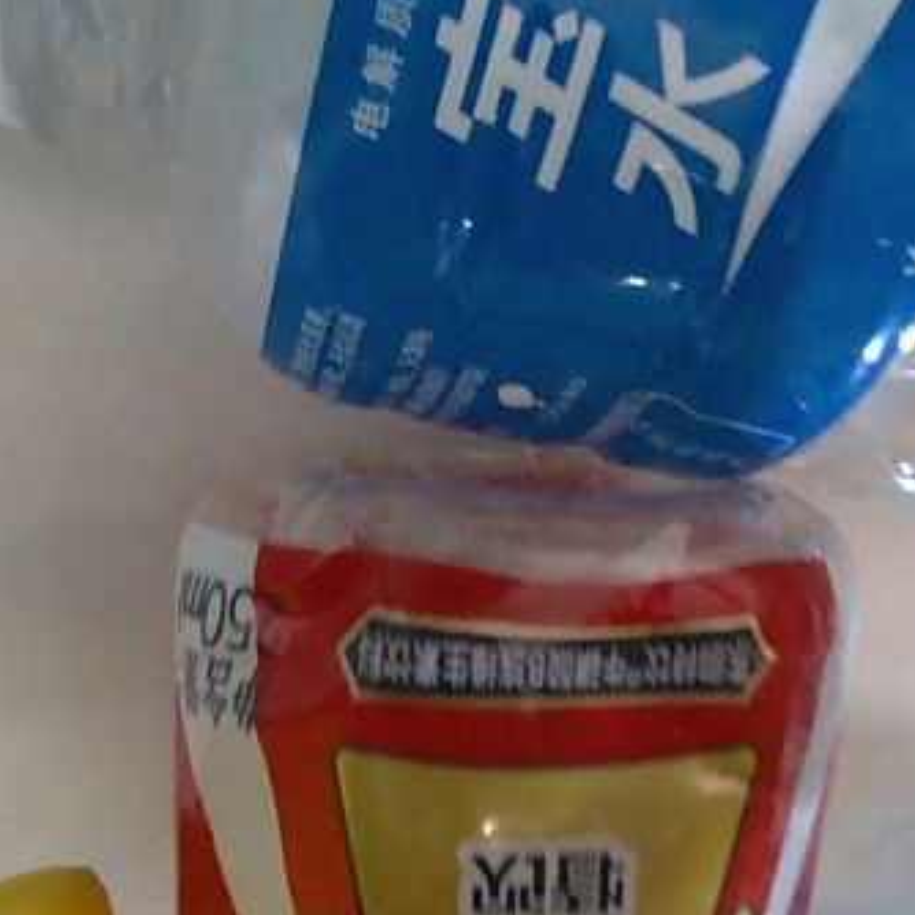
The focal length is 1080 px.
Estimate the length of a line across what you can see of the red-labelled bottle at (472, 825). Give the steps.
Actual span: about 5.2 cm
Edges: (182, 825), (817, 825)
Apparent span = 817 - 182 = 635 px
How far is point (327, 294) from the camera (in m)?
0.075
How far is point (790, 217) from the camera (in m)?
0.071
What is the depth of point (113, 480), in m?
0.124
